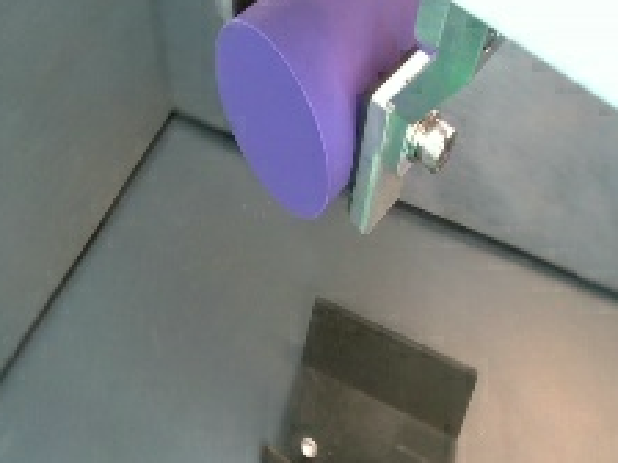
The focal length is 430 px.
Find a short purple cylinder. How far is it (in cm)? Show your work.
Location: (296, 67)
Opposite edges: (225, 30), (362, 95)
Apparent span = √((362 − 225)² + (95 − 30)²) = 152 px
Physical span ≈ 4.4 cm
Depth = focal length × physical span / apparent span = 430 × 4.4 / 152 = 12.4 cm
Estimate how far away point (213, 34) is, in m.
0.439
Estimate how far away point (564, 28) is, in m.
0.063
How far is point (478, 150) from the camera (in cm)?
38.4
